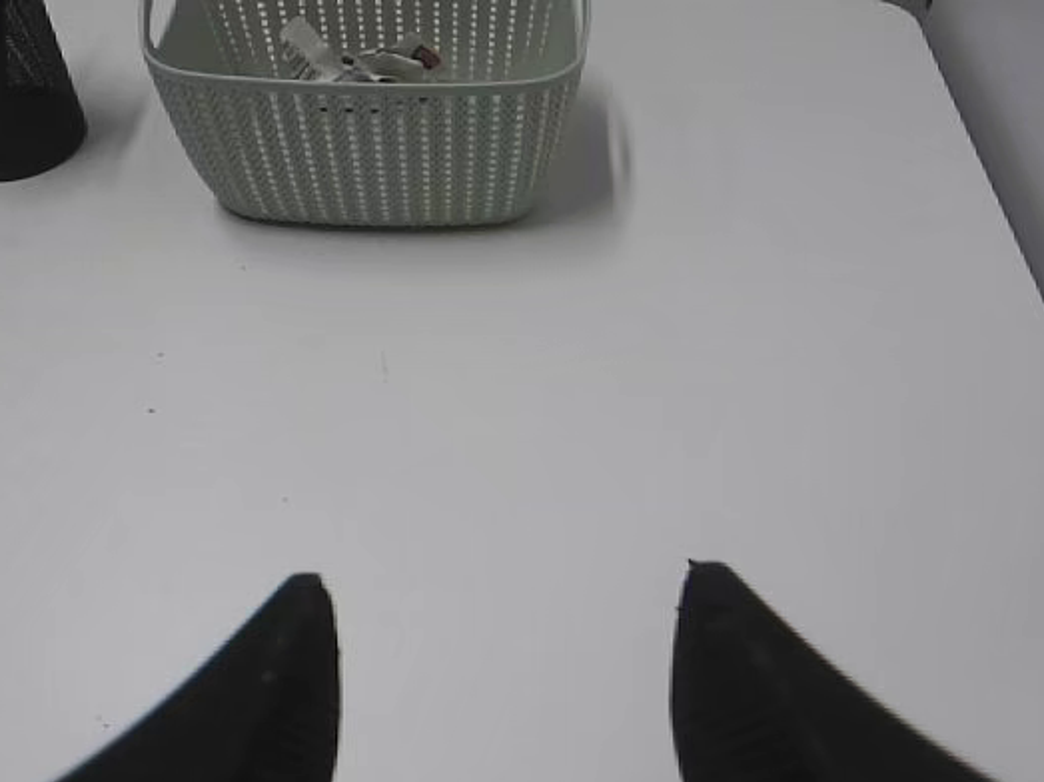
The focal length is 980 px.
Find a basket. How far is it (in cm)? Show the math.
Position in the image: (378, 150)
Edge pixels: (168, 114), (567, 114)
Size in the image = 567 − 168 = 399 px
Real size ≈ 18.4 cm
Depth = focal length × real size ÷ size in the image = 980 × 18.4 ÷ 399 = 45.2 cm
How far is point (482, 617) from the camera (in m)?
0.37
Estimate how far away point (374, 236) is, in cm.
50.1
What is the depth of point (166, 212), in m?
0.51
